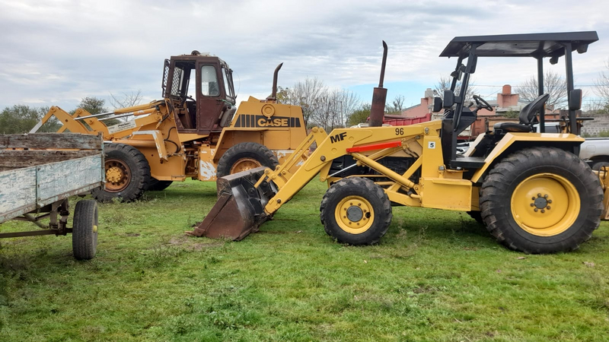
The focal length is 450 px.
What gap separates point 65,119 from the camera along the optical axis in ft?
36.1

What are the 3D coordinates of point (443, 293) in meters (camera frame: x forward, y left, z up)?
(4.25, -1.30, -1.15)

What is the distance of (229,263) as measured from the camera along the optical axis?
17.3 ft

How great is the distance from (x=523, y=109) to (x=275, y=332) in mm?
4877

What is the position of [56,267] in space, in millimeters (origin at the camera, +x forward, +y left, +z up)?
(5055, 2764, -1074)

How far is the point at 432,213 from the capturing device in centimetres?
867

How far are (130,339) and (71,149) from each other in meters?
3.56

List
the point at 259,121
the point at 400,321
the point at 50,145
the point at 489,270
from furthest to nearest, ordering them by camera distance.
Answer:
the point at 259,121 → the point at 50,145 → the point at 489,270 → the point at 400,321

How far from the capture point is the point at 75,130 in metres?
11.0

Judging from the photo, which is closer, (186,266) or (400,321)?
(400,321)

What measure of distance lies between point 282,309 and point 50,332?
1789mm

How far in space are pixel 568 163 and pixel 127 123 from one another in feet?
31.2

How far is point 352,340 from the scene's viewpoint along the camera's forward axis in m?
3.33

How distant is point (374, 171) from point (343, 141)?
873 mm

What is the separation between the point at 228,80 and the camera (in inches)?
445

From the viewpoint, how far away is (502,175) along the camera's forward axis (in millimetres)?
5641

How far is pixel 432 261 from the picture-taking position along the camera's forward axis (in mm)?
5320

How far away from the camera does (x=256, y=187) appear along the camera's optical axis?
23.4 ft

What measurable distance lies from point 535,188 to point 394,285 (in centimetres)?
265

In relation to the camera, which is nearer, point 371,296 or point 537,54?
point 371,296

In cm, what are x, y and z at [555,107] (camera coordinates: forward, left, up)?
(2716, -1503, 381)

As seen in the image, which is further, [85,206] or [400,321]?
[85,206]

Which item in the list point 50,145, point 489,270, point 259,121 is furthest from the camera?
point 259,121
